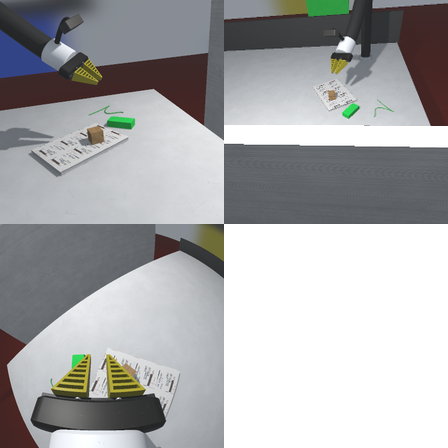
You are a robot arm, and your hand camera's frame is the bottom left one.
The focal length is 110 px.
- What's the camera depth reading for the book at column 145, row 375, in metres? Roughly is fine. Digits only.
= 0.27
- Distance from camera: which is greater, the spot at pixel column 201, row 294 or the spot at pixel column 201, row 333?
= spot at pixel column 201, row 294
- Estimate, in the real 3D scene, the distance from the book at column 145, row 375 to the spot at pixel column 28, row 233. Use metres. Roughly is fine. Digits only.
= 0.72
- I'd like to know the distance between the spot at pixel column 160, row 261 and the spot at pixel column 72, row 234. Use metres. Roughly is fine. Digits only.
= 0.53
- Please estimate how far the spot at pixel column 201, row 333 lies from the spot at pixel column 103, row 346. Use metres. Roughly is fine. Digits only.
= 0.36
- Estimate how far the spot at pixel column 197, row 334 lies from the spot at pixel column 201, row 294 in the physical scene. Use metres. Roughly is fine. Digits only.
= 0.25
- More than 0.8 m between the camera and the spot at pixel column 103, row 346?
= nope
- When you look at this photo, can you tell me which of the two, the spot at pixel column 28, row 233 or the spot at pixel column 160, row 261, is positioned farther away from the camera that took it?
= spot at pixel column 160, row 261
